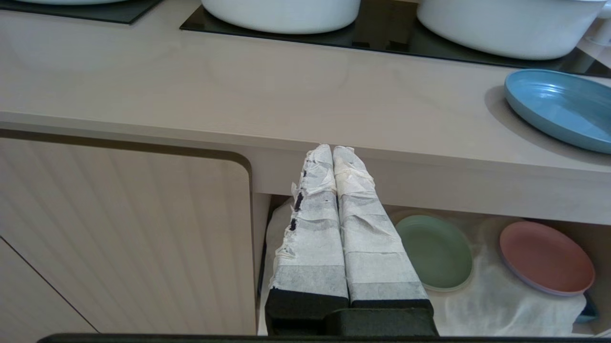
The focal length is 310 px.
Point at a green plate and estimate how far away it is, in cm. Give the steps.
Position in the image: (436, 244)
Edge pixels: (421, 215), (458, 288)
Size in pixels = √((458 - 421)² + (288 - 215)²) = 82 px
Physical size ≈ 19.6 cm
Distance from the camera = focal length · physical size / size in pixels = 310 · 19.6 / 82 = 74.1 cm
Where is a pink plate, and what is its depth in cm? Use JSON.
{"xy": [548, 261], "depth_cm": 77.2}
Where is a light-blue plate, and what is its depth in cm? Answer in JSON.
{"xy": [561, 101], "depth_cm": 48.9}
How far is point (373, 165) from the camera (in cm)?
37.1
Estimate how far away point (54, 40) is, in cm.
47.0
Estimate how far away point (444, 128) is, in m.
0.398
